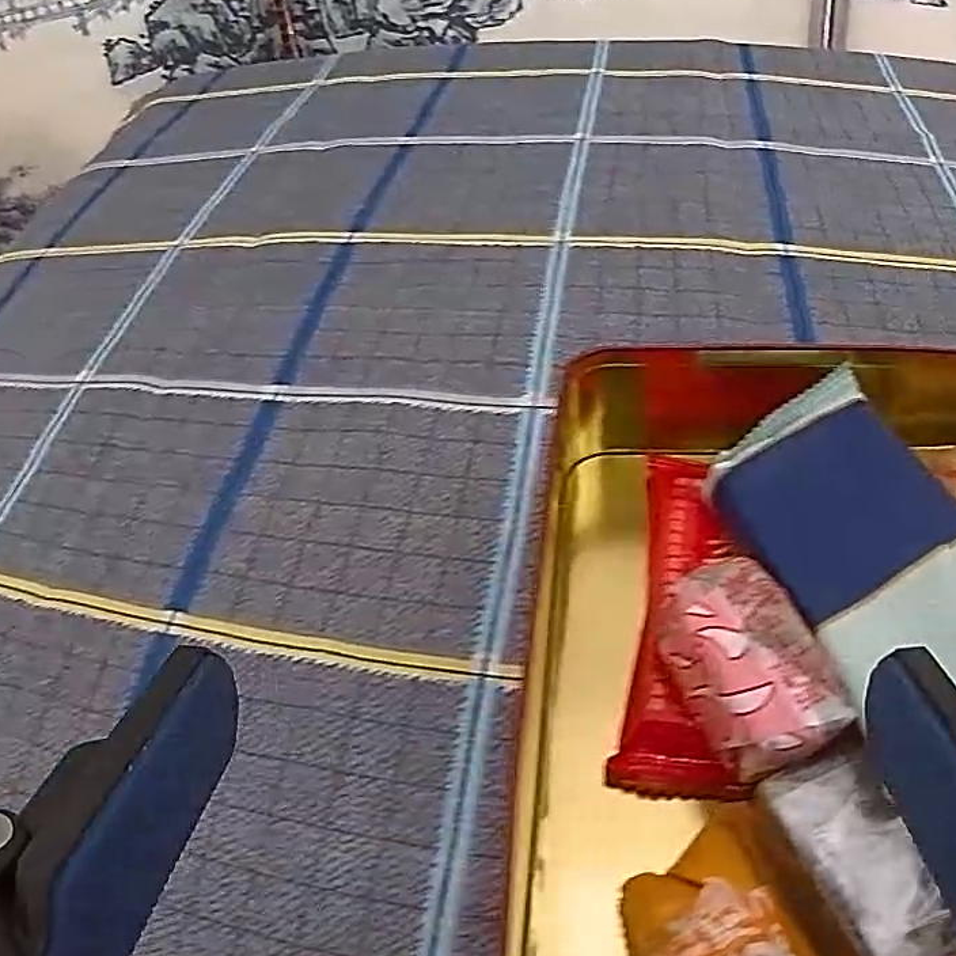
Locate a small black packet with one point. no small black packet visible
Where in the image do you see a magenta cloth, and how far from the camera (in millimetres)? magenta cloth not found
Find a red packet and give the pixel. (675, 590)
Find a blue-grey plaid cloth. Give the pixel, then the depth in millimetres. (234, 481), 289 millimeters
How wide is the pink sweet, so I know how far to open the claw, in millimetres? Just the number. 33
